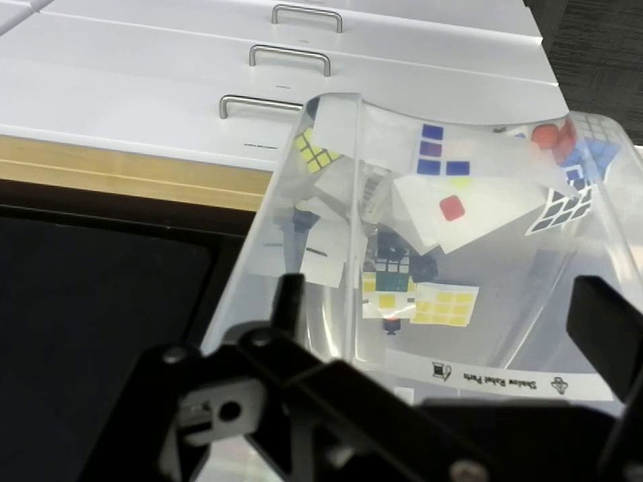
From the camera's viewpoint, the closer of the point at [154, 171] and the point at [242, 350] is the point at [242, 350].
Out of the point at [556, 57] and the point at [142, 126], the one further from the camera is the point at [556, 57].
From the viewpoint of this photo, the point at [43, 125] is 549 mm away.
The direct distance between the point at [50, 118] and the point at [142, 126] works out to 99 mm.
When the point at [406, 214] and the point at [50, 118] are compared by distance to the camera, the closer is the point at [406, 214].
